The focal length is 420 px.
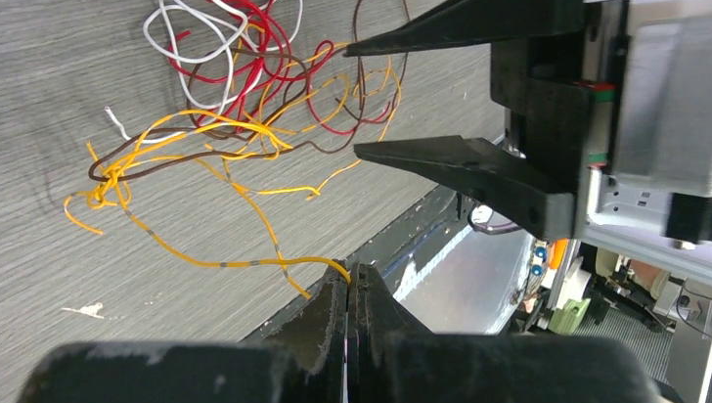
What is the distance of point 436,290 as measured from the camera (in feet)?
2.024

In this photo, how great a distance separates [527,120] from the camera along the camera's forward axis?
0.194m

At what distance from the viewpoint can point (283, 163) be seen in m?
0.311

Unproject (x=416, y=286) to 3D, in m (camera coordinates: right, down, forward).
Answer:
(0.080, 0.113, 0.559)

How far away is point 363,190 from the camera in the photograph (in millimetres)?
400

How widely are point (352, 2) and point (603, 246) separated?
0.794 metres

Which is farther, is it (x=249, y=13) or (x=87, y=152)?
(x=249, y=13)

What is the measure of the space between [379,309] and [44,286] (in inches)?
7.92

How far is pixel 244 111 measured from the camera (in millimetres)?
270

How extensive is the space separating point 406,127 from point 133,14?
0.269m

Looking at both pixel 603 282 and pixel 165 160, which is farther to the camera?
pixel 603 282

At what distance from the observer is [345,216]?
1.285 feet

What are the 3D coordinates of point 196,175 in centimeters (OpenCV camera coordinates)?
(-9.7, -1.6, 25.9)

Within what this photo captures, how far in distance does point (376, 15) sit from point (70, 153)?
0.782 ft

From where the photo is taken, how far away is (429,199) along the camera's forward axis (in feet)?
1.688

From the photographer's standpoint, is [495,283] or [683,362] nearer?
[495,283]

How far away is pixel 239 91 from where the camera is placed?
26.4 cm
